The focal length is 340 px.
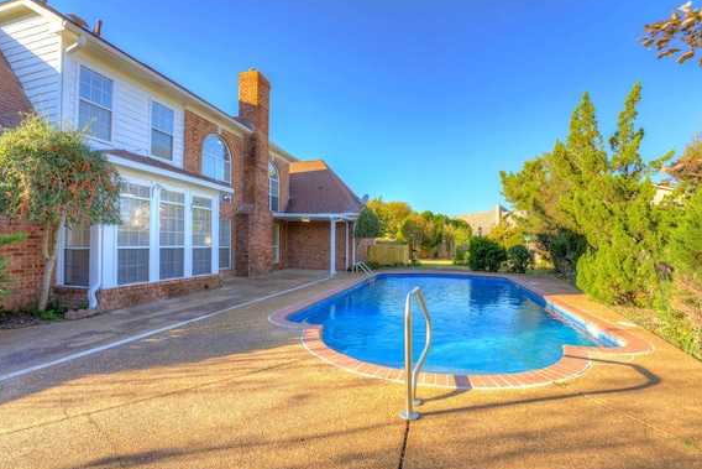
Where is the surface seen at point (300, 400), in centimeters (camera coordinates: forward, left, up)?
(353, 52, -173)

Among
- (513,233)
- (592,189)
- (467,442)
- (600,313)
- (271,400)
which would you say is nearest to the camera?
(467,442)

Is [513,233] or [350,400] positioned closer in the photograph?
[350,400]

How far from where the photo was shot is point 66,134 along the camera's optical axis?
21.2 ft

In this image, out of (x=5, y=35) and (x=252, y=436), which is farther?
(x=5, y=35)

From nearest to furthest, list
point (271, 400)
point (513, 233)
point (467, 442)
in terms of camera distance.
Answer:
point (467, 442) < point (271, 400) < point (513, 233)

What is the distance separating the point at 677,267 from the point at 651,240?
2582 mm

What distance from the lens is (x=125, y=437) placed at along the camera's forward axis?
284 centimetres

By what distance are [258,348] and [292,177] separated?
1845 centimetres

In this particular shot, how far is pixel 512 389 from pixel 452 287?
36.8 ft

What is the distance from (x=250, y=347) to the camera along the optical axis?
17.4 ft

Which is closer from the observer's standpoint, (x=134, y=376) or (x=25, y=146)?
(x=134, y=376)

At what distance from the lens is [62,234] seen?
8116 mm

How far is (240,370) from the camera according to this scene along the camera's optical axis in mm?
4350

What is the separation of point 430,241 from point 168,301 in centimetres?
2291

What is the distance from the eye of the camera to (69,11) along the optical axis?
10.2m

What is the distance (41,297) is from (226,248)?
737 cm

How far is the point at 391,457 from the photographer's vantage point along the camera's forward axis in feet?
8.53

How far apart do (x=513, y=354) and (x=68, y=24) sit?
12.2 m

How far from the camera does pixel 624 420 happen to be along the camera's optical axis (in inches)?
126

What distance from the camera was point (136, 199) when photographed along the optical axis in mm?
8609

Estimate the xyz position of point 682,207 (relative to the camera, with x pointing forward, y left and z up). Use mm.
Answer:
(8055, -7768, 634)

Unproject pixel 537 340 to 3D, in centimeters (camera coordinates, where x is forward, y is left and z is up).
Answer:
(741, -403, -231)
